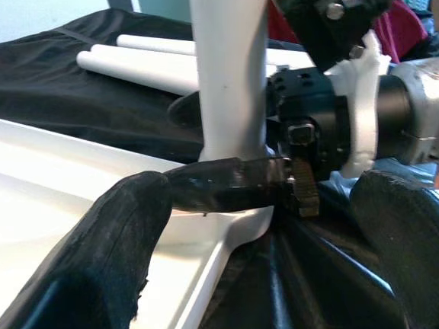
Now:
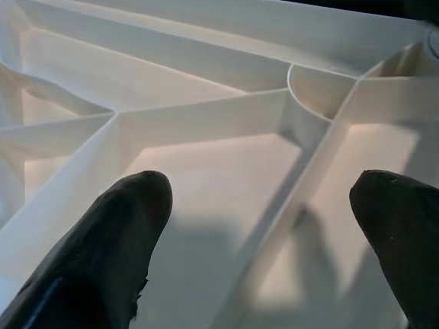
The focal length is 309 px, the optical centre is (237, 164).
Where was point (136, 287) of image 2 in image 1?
on the gripper
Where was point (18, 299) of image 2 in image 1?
on the gripper
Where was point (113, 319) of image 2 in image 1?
on the gripper
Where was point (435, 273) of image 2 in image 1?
on the gripper
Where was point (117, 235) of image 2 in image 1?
on the gripper
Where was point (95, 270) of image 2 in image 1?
on the gripper
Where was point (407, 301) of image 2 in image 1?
on the gripper
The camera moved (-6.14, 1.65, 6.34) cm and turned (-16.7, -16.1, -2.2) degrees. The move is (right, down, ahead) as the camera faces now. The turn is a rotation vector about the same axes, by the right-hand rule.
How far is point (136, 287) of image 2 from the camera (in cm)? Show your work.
Match in image 1: it moves with the camera, so can't triangulate
Depth ≈ 7.7 cm
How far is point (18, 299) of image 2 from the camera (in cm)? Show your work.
Match in image 1: it moves with the camera, so can't triangulate
Depth ≈ 5.7 cm
